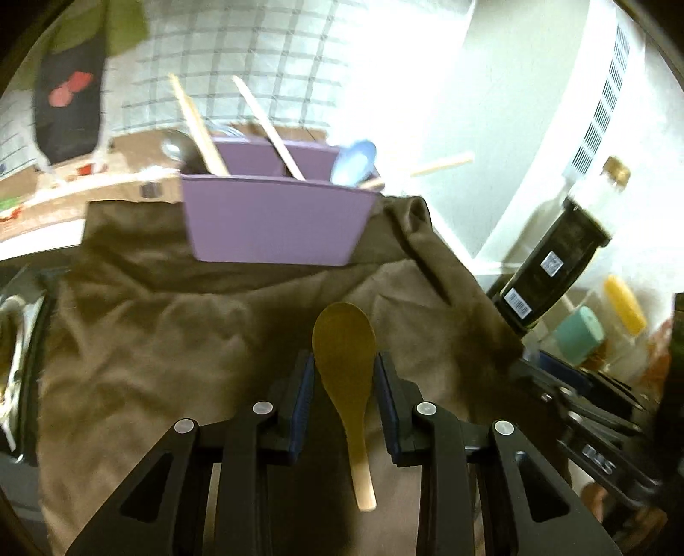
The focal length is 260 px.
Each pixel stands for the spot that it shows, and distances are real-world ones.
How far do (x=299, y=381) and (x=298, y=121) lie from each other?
32.0 centimetres

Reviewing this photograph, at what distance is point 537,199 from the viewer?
0.226 m

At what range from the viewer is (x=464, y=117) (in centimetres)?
26.2

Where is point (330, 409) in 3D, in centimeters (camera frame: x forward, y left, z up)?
(18.6, 0.9, -9.2)

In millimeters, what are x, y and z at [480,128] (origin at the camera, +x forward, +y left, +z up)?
(244, -167, 196)

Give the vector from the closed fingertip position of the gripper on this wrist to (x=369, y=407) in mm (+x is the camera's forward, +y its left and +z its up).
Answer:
(63, -21, -60)

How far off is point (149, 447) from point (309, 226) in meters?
0.233

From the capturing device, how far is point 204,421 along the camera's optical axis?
0.152 meters

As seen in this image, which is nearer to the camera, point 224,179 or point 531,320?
point 224,179

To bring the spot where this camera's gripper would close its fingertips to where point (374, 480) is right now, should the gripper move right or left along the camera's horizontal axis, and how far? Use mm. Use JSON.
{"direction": "right", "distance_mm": 23}

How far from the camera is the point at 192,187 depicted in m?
0.181

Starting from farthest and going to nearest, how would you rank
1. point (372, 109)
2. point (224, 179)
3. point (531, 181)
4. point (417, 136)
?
point (417, 136) > point (372, 109) > point (531, 181) > point (224, 179)

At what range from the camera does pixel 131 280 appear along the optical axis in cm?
19.7

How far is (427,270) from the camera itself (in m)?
0.298

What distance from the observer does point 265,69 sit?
22.1 centimetres

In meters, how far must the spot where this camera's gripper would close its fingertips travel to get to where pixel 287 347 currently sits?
0.094

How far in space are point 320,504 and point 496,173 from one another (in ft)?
1.143

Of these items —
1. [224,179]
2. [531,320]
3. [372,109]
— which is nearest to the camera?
[224,179]

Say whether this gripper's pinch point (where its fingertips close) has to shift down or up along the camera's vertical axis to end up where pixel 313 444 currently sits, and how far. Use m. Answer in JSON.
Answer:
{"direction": "down", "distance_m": 0.077}

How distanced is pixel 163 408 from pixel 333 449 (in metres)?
0.130

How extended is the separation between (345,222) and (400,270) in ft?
0.313

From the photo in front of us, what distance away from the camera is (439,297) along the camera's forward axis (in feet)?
0.950

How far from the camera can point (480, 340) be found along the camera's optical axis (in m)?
0.248

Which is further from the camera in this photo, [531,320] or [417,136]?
[417,136]

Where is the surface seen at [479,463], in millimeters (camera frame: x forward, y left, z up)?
(61, -43, -55)

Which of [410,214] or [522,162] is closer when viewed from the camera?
[522,162]

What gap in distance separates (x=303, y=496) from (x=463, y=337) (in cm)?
21.7
